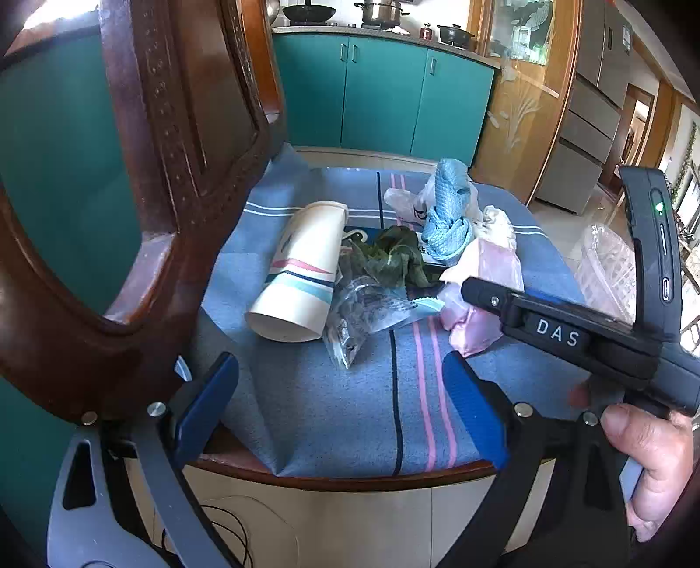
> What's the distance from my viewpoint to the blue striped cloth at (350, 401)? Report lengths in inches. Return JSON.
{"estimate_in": 6.4}
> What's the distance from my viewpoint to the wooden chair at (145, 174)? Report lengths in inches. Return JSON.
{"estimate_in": 4.1}
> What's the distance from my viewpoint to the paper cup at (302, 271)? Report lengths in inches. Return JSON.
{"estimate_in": 6.3}
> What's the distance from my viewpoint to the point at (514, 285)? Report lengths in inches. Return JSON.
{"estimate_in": 6.7}
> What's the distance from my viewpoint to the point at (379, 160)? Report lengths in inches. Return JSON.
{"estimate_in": 57.2}
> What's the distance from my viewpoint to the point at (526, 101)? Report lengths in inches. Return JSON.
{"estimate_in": 32.6}
